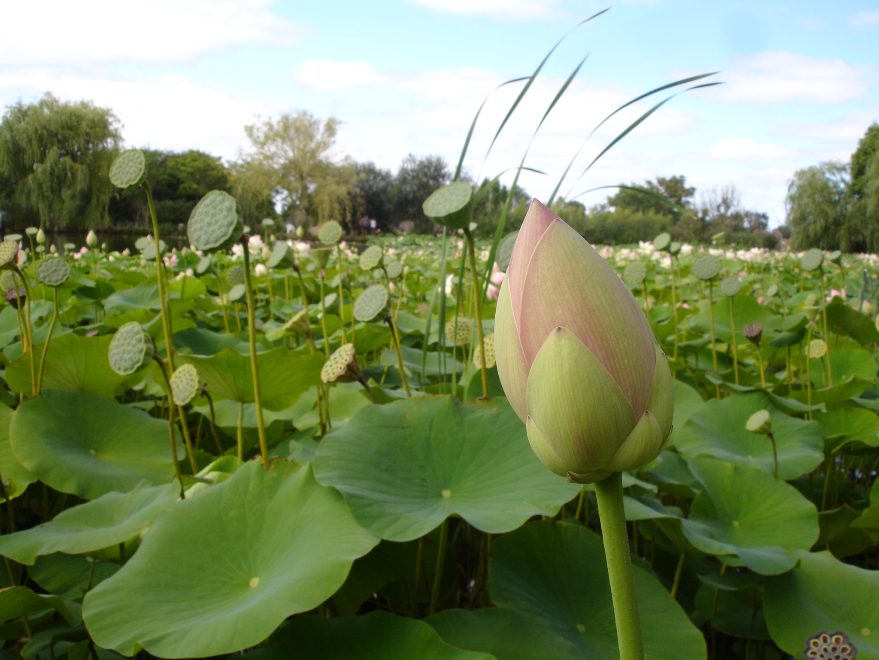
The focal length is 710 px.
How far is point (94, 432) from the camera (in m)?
1.504
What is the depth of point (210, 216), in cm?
106.7
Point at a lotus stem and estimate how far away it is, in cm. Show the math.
Position in the image: (254, 358)
Endpoints: (243, 239), (265, 467)
Size in the image = sqrt((265 - 243)**2 + (467 - 239)**2) = 229 px
True size ~ 36.1 cm
Depth = focal length * true size / size in the image = 710 * 36.1 / 229 = 111.9 cm
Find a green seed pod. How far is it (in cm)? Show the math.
Position in the image: (215, 222)
Endpoints: (199, 249), (231, 195)
Size in the image = sqrt((231 - 199)**2 + (249 - 195)**2) = 63 px
True size ~ 9.2 cm
Depth = focal length * true size / size in the image = 710 * 9.2 / 63 = 103.7 cm
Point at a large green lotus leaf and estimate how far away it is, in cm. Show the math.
Position in the image: (438, 467)
Endpoints: (315, 459), (578, 486)
Size in the image = sqrt((578 - 315)**2 + (486 - 459)**2) = 264 px
True size ~ 42.2 cm
Depth = focal length * true size / size in the image = 710 * 42.2 / 264 = 113.5 cm
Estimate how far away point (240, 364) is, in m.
1.429
